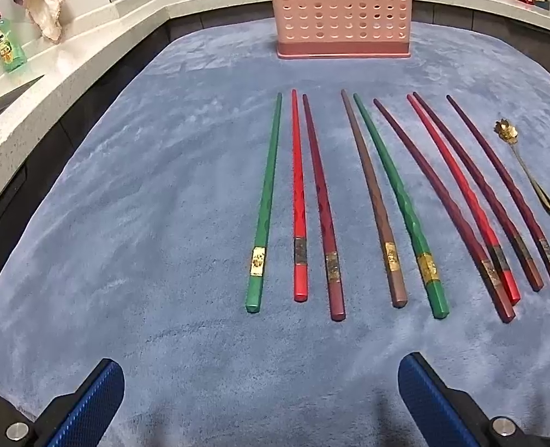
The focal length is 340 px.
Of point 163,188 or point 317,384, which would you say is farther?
point 163,188

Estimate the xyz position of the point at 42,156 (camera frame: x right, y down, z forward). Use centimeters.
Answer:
(-28.6, -9.2, 34.1)

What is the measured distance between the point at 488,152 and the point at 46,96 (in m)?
0.489

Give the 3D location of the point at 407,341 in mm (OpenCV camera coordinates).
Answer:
(68, 58, 153)

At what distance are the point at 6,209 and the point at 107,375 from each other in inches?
11.78

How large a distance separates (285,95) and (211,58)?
18.9 centimetres

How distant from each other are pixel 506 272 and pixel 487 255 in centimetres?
1.8

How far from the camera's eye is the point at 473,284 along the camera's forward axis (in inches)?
6.69

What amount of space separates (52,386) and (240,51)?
1.556ft

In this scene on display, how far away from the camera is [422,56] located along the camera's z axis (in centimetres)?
40.4

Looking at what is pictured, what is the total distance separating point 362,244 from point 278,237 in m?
0.052

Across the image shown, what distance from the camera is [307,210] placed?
0.721 feet

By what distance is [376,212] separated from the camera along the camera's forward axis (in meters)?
0.208

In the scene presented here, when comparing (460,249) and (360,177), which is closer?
(460,249)

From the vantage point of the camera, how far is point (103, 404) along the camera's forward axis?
8.6 cm

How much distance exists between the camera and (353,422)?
13.0 cm

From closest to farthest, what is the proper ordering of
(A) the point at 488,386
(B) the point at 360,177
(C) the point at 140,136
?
(A) the point at 488,386 < (B) the point at 360,177 < (C) the point at 140,136

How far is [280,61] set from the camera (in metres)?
0.407

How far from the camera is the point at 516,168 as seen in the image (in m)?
0.235

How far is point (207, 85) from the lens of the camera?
0.375m

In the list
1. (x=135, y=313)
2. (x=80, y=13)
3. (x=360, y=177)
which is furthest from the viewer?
(x=80, y=13)

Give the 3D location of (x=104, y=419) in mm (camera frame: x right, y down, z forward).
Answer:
(-55, 62, 84)

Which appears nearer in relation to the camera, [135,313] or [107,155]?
[135,313]
